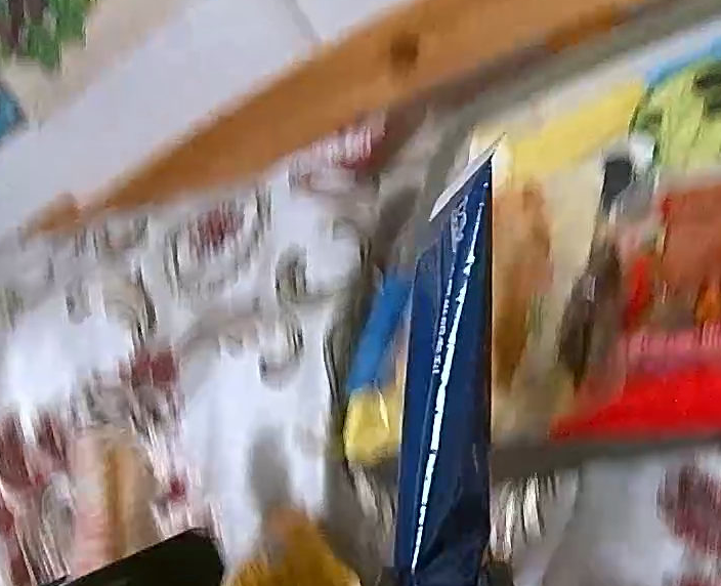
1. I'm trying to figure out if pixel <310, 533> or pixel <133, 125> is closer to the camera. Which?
Pixel <310, 533>
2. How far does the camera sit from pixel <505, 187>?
Around 43 centimetres
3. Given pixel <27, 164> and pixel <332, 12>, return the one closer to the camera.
Pixel <332, 12>
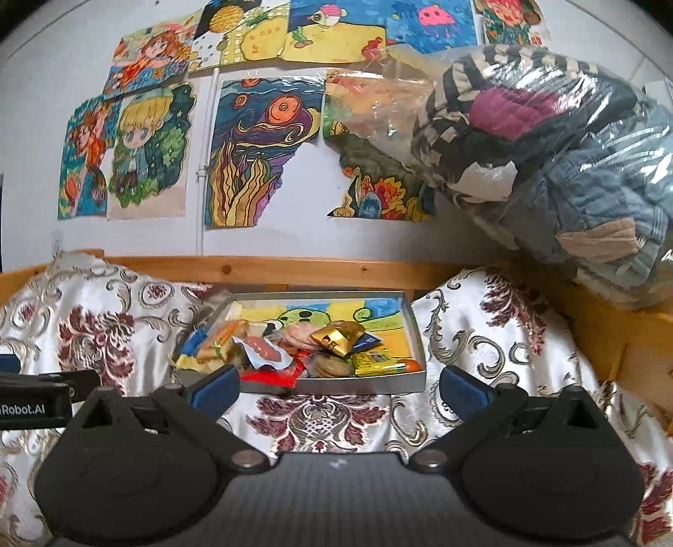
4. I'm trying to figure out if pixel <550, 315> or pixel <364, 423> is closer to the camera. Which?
Pixel <364, 423>
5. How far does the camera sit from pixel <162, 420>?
Around 7 centimetres
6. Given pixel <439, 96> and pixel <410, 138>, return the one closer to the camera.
Pixel <439, 96>
